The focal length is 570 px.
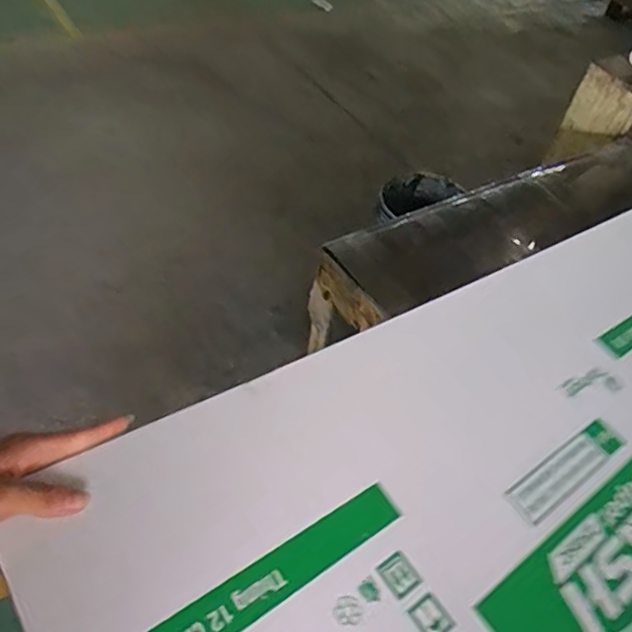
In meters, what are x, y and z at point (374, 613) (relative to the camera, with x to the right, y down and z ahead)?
(0.048, 0.242, 0.468)

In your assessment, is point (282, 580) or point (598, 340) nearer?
point (282, 580)

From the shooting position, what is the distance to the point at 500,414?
2.072ft

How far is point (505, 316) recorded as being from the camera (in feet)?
2.390

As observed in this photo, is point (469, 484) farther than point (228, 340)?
No

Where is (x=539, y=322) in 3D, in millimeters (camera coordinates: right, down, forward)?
(291, 8, 737)

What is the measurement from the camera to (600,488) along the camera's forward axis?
23.52 inches

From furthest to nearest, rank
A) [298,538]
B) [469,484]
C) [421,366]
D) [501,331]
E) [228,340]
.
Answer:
[228,340] → [501,331] → [421,366] → [469,484] → [298,538]

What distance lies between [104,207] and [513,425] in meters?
1.649

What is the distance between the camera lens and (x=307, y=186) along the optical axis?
6.917 feet

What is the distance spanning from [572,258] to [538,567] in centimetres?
48.1

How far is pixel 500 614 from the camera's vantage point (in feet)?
1.604

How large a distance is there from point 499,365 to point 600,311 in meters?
0.212

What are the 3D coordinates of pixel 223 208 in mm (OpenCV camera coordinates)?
(-317, -370, 1953)

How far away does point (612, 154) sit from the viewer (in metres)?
1.342

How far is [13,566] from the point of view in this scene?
1.329 ft

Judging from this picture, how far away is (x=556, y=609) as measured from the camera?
0.503 m

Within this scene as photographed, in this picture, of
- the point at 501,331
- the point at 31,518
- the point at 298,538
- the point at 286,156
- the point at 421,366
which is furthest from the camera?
the point at 286,156

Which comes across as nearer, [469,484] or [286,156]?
[469,484]

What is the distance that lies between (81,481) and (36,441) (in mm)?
47

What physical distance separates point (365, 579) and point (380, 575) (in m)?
0.014

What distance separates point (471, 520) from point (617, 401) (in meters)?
0.273

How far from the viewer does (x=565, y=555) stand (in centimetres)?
53.9
